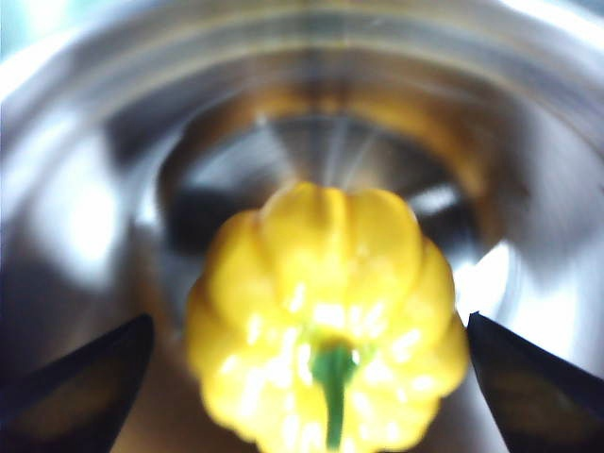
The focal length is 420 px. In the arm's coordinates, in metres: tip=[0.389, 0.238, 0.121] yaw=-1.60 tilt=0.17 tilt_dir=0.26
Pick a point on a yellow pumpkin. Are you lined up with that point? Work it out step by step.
Yellow pumpkin: at (326, 369)
Where the gripper would land: (312, 327)
Offset right in the image ≈ 0.004 m
Offset up in the image ≈ 0.002 m
Image right, in the arm's axes = (cos(yaw), sin(yaw)) = (cos(-1.60), sin(-1.60)) = (-0.029, -1.000)
Image up, in the arm's axes = (-sin(yaw), cos(yaw)) = (1.000, -0.029)
Move = offset right · image right + offset up · image up = 0.004 · (-0.029, -1.000) + 0.002 · (1.000, -0.029) = (0.002, -0.004) m
Goal = tip + move = (0.389, 0.238) + (0.002, -0.004) = (0.391, 0.234) m
Distance to move = √(0.002² + (-0.004)²) = 0.004 m
Lined up (within 0.02 m)? 0.004 < 0.02, so yes
